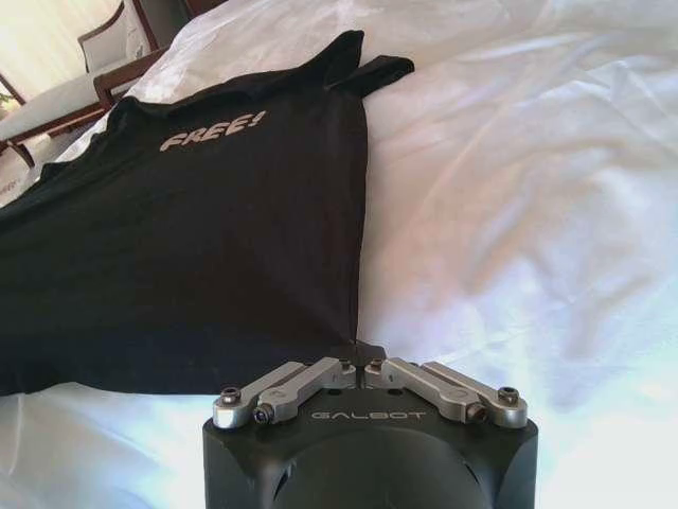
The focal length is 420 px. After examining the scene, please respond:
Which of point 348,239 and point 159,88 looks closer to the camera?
point 348,239

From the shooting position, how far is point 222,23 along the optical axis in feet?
4.170

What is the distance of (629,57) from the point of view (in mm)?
352

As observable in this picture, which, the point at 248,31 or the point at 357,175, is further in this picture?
the point at 248,31

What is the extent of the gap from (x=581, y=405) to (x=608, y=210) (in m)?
0.128

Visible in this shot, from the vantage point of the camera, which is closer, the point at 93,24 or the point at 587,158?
the point at 587,158

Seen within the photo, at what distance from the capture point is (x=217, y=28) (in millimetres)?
1265

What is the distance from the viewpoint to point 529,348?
22.8 centimetres

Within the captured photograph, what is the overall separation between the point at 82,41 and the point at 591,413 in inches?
173.53

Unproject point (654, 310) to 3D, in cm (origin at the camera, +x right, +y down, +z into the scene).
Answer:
(16.6, 2.8, 21.3)

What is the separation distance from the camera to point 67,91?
128.44 inches

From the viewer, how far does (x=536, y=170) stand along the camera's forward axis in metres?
0.312

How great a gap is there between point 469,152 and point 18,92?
193.08 inches

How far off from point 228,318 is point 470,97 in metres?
0.324

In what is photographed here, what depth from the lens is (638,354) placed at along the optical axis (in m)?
0.206

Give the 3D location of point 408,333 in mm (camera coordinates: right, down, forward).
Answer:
(46, 48, 259)

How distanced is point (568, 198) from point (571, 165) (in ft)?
0.113

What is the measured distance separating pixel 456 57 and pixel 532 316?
14.86 inches

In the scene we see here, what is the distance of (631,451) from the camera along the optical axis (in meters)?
0.186

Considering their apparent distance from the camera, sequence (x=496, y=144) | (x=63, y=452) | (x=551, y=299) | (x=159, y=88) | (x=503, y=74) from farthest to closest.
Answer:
(x=159, y=88), (x=503, y=74), (x=496, y=144), (x=63, y=452), (x=551, y=299)

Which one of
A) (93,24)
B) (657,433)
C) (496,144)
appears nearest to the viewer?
(657,433)

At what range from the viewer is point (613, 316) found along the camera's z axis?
0.721 ft

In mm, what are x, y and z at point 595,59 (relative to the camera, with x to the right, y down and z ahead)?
(237, -178, 372)
